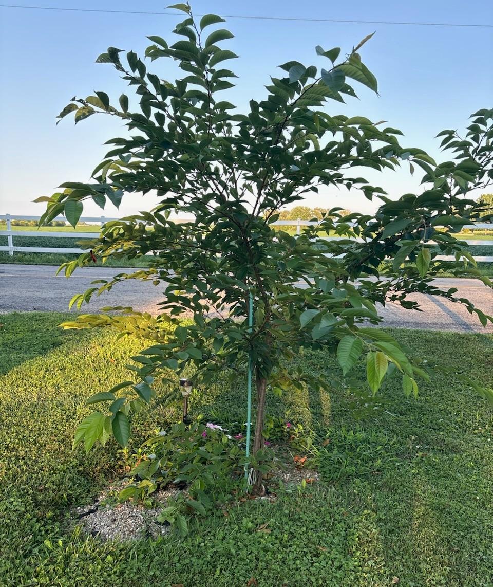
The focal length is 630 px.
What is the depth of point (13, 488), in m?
3.683
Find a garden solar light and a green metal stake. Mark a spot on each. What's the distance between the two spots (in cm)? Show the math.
Garden solar light: pixel (185, 395), depth ~ 395.2 cm
Green metal stake: pixel (248, 384), depth ~ 360.6 cm
Offset in the image plane ~ 41.7 cm
Depth offset = 395.2 - 360.6 = 34.6 cm
Total distance = sqrt(offset in the image plane**2 + depth offset**2) = sqrt(41.7**2 + 34.6**2) = 54.2 cm
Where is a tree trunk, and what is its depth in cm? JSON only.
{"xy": [259, 426], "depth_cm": 372.8}
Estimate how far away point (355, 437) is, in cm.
445.1
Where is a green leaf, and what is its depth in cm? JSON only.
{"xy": [376, 369], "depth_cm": 222.6}
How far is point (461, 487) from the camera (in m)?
3.877
